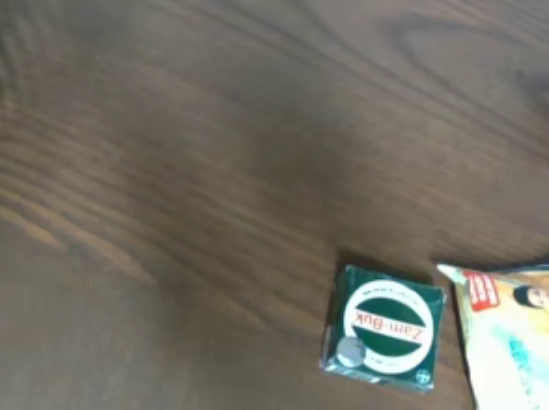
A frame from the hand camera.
What would you say the width of the green packet @ (383, 325) is, in mm? Roughly is fine. Tell me briefly.
Answer:
64mm
